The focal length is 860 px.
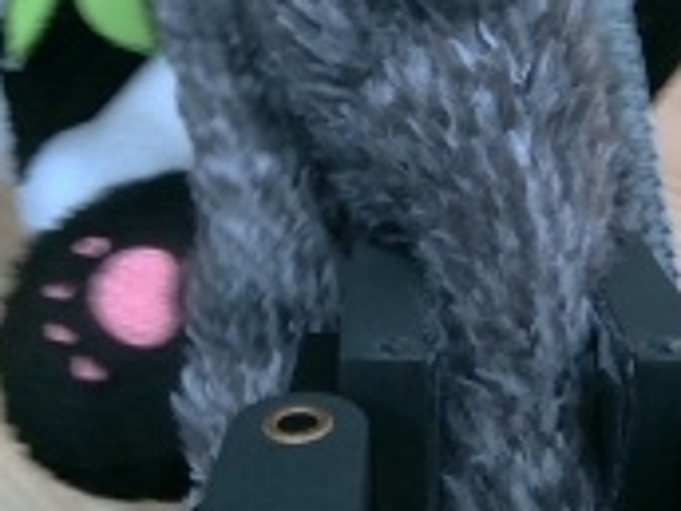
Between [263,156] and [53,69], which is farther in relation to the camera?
[53,69]

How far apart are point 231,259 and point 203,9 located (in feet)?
0.10

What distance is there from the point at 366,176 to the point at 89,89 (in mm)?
78

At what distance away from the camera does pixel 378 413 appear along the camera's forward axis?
77 mm

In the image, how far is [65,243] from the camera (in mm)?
131

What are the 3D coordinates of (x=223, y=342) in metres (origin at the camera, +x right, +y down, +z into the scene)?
(-0.013, 0.010, 0.099)

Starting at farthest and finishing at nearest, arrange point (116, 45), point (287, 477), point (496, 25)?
point (116, 45) → point (496, 25) → point (287, 477)

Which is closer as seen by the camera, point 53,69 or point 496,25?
point 496,25

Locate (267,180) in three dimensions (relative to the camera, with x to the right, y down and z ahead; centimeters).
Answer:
(-0.8, -0.9, 10.0)

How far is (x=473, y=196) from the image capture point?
87 mm

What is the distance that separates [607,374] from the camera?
8.1 cm

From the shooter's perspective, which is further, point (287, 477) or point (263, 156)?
point (263, 156)

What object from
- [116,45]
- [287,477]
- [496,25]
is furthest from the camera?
[116,45]

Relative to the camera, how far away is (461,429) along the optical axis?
8.4 centimetres

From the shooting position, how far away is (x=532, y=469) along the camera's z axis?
0.264 ft

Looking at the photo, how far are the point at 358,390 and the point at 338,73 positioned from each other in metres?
0.04

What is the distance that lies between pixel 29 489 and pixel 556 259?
18.0 cm

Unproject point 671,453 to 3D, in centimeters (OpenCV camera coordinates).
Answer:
(3.0, 1.8, 7.7)

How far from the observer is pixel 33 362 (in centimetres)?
12.4

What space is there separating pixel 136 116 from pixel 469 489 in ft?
0.30

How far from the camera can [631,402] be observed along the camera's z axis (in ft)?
0.25

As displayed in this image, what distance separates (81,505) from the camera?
22.0 cm
